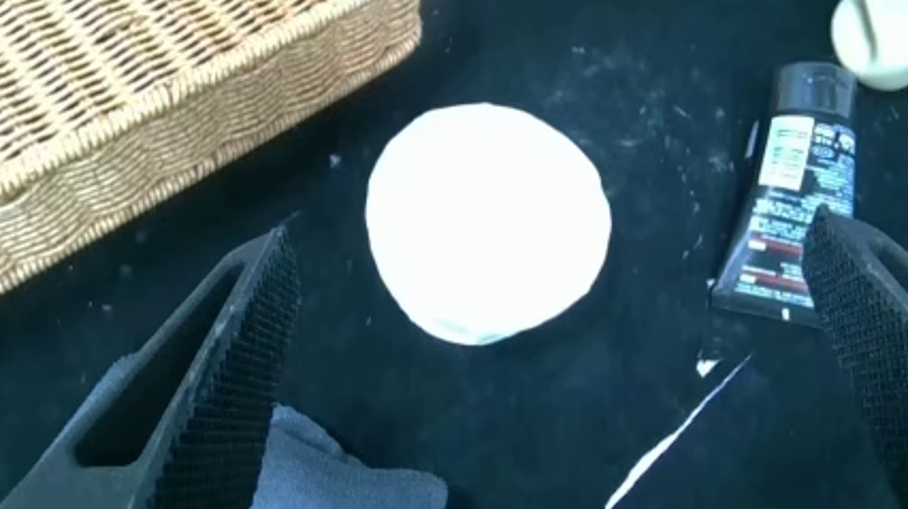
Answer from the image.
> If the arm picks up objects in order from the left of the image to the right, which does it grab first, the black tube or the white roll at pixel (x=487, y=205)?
the white roll
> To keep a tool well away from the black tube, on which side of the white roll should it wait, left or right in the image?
left
